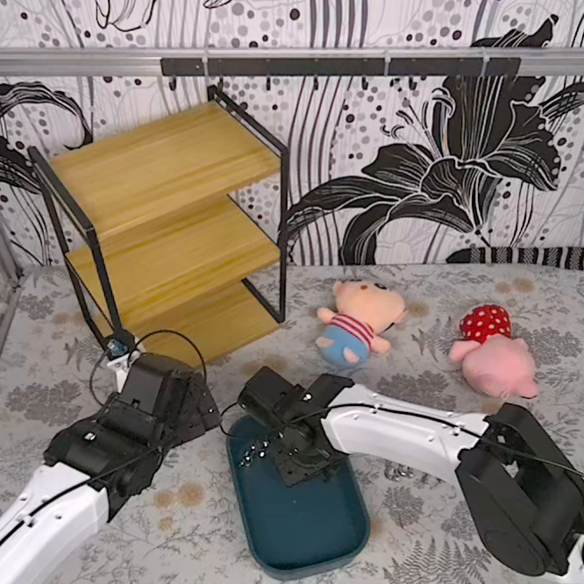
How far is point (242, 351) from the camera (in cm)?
112.0
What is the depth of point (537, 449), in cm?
56.8
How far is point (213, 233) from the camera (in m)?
1.06
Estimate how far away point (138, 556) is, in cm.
88.8
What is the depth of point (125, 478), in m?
0.56
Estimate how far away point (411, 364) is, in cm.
109.6
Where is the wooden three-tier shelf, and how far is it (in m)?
(174, 227), 1.065 m
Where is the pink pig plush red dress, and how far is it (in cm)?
(503, 365), 100.2 cm
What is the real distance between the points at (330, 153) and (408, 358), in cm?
37.4
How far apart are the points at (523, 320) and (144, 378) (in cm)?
78.6
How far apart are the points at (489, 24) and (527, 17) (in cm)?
5.3
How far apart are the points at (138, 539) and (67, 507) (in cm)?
41.8
